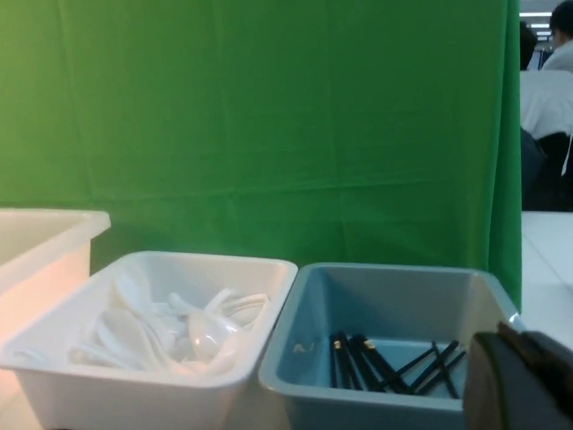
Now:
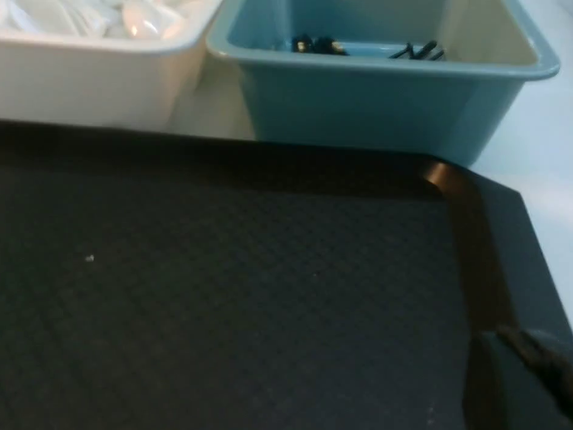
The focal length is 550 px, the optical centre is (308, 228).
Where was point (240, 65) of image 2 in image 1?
[285, 397]
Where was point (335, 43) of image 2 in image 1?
[367, 342]
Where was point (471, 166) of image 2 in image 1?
out of view
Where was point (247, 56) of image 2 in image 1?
[292, 392]
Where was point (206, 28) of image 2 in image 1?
[260, 359]
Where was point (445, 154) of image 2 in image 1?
out of view
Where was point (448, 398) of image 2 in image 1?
out of view
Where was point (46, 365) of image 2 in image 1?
out of view
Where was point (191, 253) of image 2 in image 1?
out of view
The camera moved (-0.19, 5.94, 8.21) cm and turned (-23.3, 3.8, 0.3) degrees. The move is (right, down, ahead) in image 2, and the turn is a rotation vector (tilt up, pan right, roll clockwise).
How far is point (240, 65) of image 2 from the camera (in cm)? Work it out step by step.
Match in image 1: (285, 397)
Lens distortion: small
Without the rotation = (285, 397) rotated by (23.3, -3.8, -0.3) degrees = (250, 168)
Disparity in y = 168 - 65 = 103 px
Pixels from centre = 168 - 228 = -60 px
Depth = (focal length · move down - pixels from centre · move ahead) / disparity = (550 · 5.94 - (-60) · 8.21) / 103 = (3267 - (-492.6)) / 103 = 3759.6 / 103 = 36.5 cm
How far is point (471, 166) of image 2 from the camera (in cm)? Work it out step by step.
Match in image 1: out of view, so can't triangulate
Depth by eye ≈ 44.2 cm
